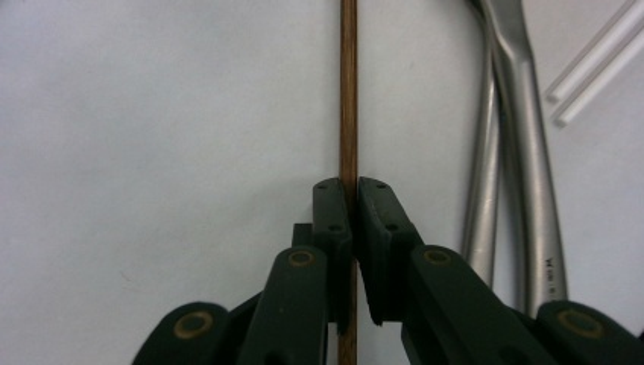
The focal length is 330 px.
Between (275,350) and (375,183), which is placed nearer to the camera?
(275,350)

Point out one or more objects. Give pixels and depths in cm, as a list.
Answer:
- chopstick (348, 92): 10.9 cm

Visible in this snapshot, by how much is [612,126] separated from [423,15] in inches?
3.24

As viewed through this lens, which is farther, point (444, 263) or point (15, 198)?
point (15, 198)

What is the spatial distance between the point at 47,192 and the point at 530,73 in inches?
6.20

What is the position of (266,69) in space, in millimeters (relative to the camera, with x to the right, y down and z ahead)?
(-18, -37, 108)

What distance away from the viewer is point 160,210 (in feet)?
0.347

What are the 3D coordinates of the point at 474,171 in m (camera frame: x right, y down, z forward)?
(0.054, -0.004, 0.115)

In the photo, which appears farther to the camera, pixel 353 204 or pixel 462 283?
pixel 353 204

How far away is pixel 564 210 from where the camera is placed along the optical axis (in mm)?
120

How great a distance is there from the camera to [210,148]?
0.107 metres

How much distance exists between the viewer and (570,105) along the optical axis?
0.119 m

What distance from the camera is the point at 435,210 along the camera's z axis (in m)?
0.115

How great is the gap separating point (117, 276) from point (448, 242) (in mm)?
111

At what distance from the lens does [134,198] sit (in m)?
0.105

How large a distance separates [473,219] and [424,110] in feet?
0.137

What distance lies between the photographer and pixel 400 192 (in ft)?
0.374

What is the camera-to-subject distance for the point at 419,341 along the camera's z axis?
68mm
